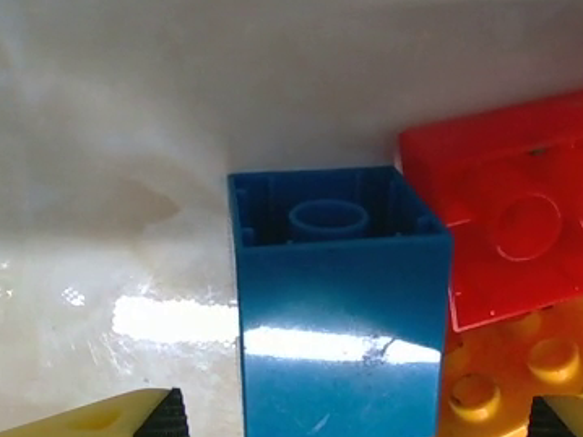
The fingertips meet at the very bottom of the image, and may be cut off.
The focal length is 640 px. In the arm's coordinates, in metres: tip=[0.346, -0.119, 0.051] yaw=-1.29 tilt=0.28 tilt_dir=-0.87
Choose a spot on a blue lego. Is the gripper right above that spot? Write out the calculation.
Blue lego: at (340, 249)
Going straight down, the gripper lands at: (350, 402)
Offset right in the image ≈ -0.002 m
Offset up in the image ≈ 0.026 m
Image right, in the arm's axes = (cos(yaw), sin(yaw)) = (cos(-1.29), sin(-1.29)) = (0.277, -0.961)
Image up, in the arm's axes = (-sin(yaw), cos(yaw)) = (0.961, 0.277)
Move = offset right · image right + offset up · image up = -0.002 · (0.277, -0.961) + 0.026 · (0.961, 0.277) = (0.024, 0.009) m
Target = tip + move = (0.346, -0.119) + (0.024, 0.009) = (0.370, -0.110) m
Length of the move = √(0.024² + 0.009²) = 0.026 m
Lined up (within 0.02 m)? 0.026 ≥ 0.02, so no
